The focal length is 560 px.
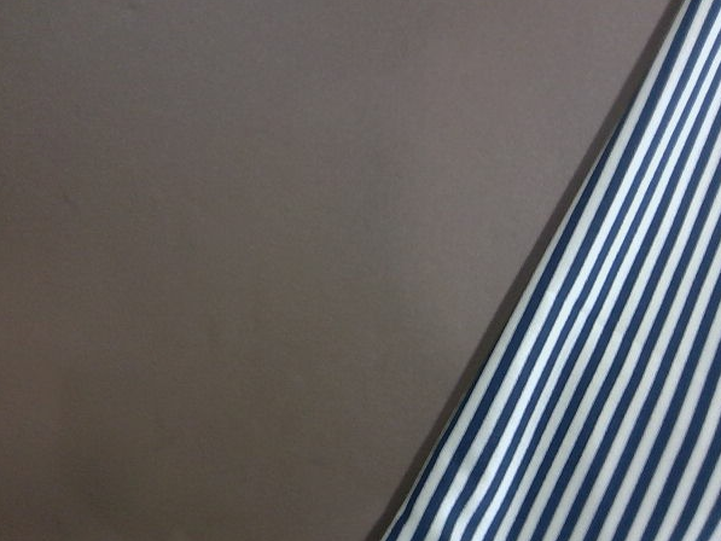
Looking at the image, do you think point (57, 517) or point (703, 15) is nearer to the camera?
point (57, 517)

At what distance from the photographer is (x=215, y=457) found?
0.533ft

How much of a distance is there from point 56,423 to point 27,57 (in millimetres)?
116

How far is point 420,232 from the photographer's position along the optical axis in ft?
0.565

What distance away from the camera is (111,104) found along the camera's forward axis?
0.179m

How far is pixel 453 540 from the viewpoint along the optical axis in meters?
0.156

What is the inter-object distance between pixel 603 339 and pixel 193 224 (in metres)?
0.128

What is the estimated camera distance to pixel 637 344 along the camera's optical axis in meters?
0.164

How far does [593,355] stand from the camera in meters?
0.164

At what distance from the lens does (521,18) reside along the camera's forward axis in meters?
0.183

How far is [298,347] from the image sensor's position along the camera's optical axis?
0.167 m

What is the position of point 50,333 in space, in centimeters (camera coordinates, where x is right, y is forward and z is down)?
(-9.3, 16.8, 1.9)

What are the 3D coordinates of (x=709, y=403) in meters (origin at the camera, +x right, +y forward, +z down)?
(0.100, 0.160, 0.038)

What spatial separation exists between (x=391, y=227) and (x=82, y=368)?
0.101 m

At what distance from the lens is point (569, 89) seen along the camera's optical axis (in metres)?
0.179

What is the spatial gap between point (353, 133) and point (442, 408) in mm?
89

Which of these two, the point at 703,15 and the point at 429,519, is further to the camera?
the point at 703,15

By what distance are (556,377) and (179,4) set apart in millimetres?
167

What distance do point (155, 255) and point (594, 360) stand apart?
0.135 m

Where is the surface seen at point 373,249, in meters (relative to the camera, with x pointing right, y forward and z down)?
(0.004, 0.171, -0.006)
